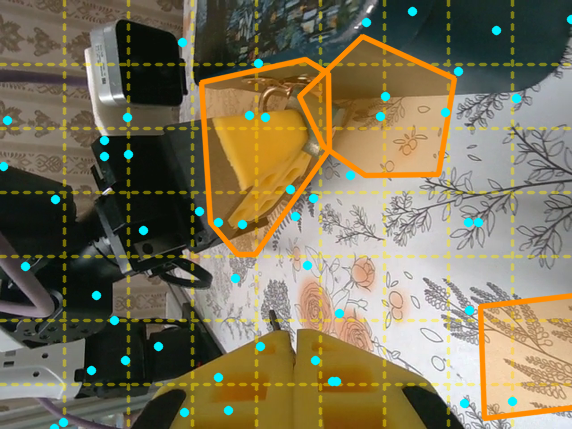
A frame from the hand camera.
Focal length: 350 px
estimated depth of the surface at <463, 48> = 89 millimetres
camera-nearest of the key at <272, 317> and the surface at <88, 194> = the key at <272, 317>
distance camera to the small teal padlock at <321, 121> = 150 millimetres
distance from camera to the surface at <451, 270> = 139 millimetres
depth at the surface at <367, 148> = 185 millimetres
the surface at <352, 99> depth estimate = 190 millimetres
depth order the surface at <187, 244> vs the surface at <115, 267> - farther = the surface at <115, 267>
